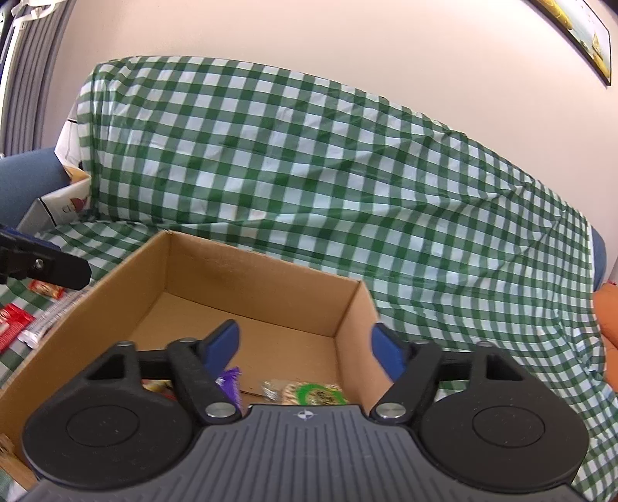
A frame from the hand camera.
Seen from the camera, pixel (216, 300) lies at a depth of 39.7 centimetres.
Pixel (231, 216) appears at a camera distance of 56.9 centimetres.
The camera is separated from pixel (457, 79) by 64.2 centimetres.
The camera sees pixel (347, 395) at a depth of 31.2 centimetres.
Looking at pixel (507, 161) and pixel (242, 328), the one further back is pixel (507, 161).
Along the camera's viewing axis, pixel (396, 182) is 60.3 centimetres out.
